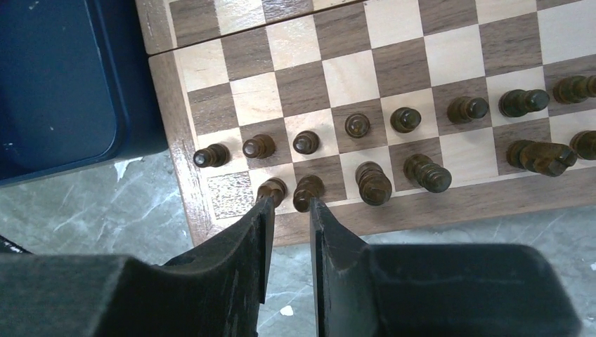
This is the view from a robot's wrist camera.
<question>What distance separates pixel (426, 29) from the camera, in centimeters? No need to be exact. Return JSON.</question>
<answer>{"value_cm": 18}</answer>
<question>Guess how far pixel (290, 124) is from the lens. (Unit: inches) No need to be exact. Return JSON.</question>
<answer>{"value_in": 8}</answer>
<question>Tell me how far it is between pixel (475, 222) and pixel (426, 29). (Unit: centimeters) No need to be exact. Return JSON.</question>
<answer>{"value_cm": 13}</answer>
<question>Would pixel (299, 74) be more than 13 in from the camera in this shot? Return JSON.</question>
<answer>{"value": false}</answer>
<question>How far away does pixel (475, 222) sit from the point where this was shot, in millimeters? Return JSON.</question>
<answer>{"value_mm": 212}</answer>
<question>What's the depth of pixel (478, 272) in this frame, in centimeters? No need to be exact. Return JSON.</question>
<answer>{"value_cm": 3}</answer>
